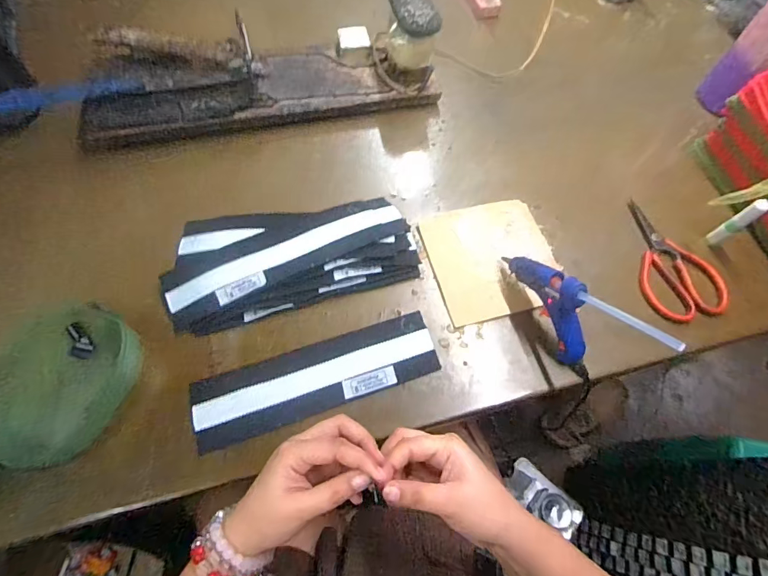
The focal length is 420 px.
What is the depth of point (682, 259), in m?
0.533
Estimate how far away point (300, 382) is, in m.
0.460
